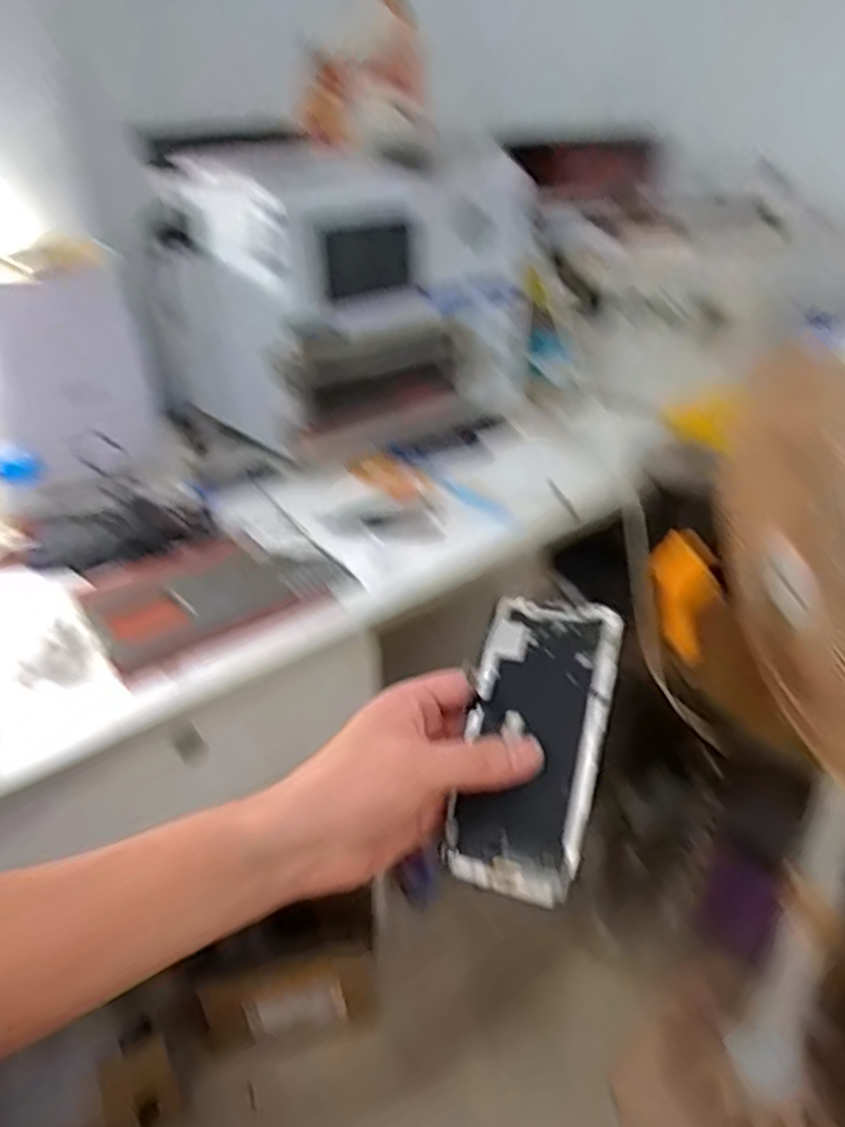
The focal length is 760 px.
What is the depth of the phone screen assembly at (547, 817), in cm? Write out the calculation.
Edges: (563, 601), (503, 896)
Real size ≈ 14.8 cm
Size in pixels = √((563 - 503)² + (896 - 601)²) = 301 px
Distance = focal length × real size / size in pixels = 760 × 14.8 / 301 = 37.4 cm
